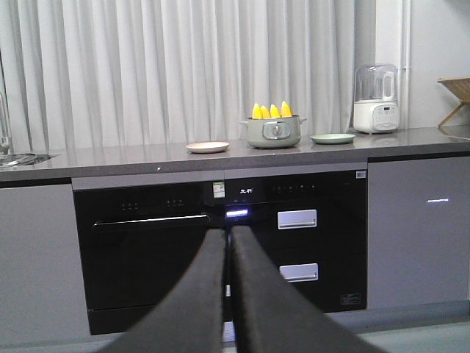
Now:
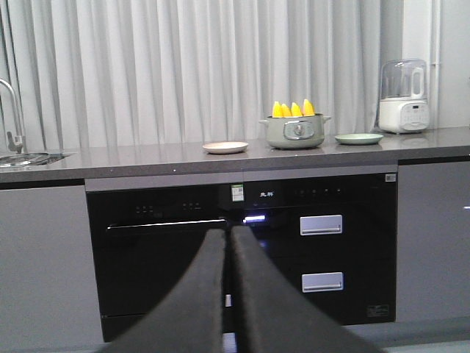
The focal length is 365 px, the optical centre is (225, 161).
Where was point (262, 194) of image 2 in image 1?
[242, 191]
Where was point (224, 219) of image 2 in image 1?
[206, 215]
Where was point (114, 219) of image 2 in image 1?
[100, 216]
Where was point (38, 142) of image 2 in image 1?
[25, 143]
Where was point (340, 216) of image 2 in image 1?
[314, 211]
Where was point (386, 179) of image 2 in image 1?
[357, 176]
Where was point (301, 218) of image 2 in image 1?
[279, 213]
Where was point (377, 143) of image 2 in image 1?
[349, 142]
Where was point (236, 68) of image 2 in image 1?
[218, 71]
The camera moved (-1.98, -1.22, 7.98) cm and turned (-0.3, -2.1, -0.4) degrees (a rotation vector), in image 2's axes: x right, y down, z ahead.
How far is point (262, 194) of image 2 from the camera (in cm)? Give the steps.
Match in image 1: (242, 191)
Lens distortion: small
With the camera's turn undone = (242, 191) rotated by (0.3, 2.1, 0.4) degrees = (255, 189)
Disparity in x = 255 - 262 = -7 px, too small to triangulate
Estimated depth ~ 138.4 cm
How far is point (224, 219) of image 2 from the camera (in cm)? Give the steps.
Match in image 1: (206, 215)
Lens distortion: small
With the camera's turn undone = (206, 215) rotated by (0.3, 2.1, 0.4) degrees = (219, 213)
Disparity in y = 213 - 219 = -6 px, too small to triangulate
Estimated depth ~ 138.5 cm
